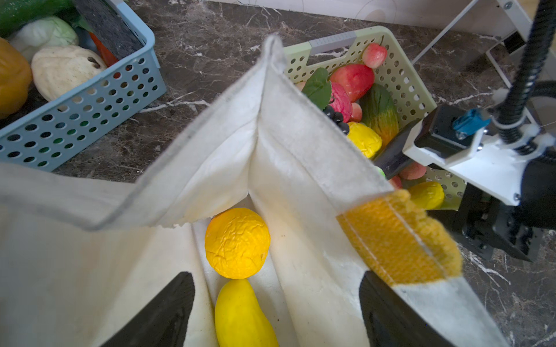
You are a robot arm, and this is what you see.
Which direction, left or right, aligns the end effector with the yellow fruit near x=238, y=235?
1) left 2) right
1
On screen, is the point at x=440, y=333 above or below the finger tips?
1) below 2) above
1
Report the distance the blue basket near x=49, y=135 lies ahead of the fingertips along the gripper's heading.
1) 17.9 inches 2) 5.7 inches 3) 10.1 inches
2
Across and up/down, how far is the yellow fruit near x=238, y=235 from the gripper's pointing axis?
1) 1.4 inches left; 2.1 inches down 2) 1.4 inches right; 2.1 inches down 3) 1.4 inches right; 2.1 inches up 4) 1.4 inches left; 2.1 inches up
1
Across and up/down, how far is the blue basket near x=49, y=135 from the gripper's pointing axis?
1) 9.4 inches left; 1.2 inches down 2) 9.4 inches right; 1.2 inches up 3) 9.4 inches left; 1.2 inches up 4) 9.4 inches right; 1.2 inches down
3
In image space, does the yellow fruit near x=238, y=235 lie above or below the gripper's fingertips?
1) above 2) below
1
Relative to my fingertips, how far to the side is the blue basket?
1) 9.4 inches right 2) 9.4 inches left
2
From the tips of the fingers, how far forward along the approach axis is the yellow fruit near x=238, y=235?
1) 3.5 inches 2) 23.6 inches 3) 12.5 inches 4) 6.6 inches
1
